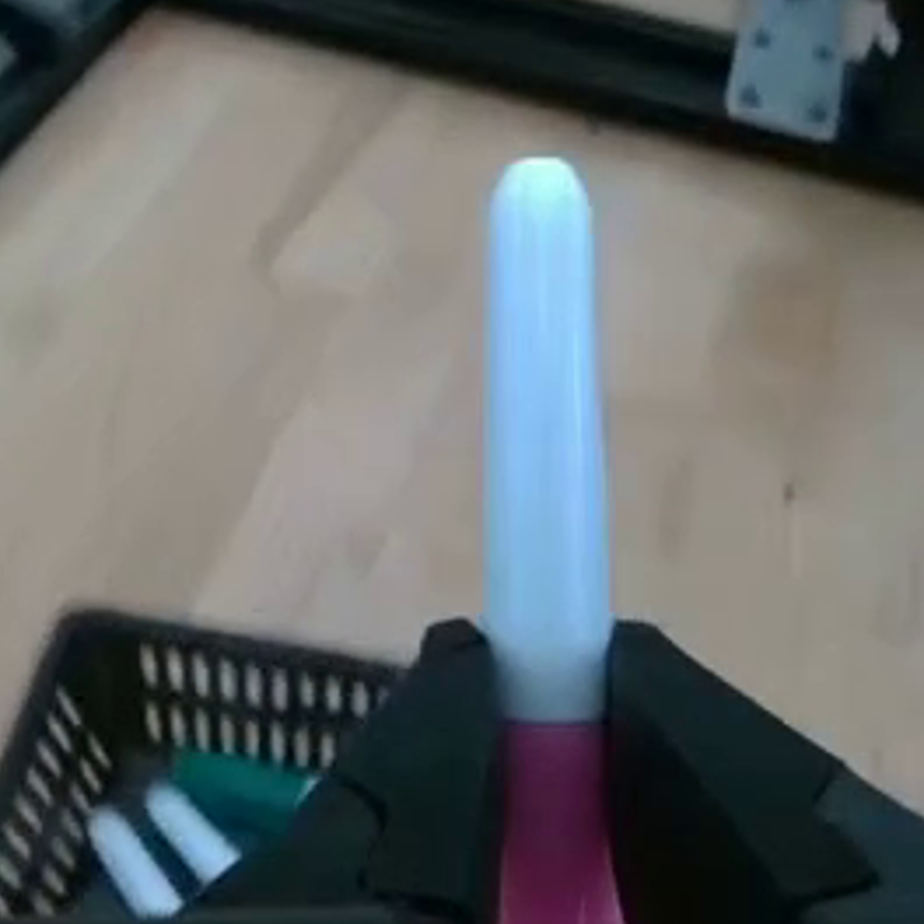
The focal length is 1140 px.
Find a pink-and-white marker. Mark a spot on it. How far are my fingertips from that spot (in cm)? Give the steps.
Where the fingertips would meet: at (534, 668), depth ~ 11.0 cm
Pink-and-white marker: at (547, 617), depth ~ 10.2 cm
Forward = object depth - fingertip depth = 10.2 - 11.0 = -0.8 cm
Right of the fingertips ~ 0.0 cm
Down from the fingertips ~ -0.6 cm
Straight-line distance = sqrt(forward**2 + right**2 + down**2) = sqrt((-0.8)**2 + 0.0**2 + (-0.6)**2) = 1.0 cm
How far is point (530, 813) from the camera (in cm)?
9.9
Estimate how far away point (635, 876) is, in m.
0.090
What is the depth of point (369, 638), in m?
0.353
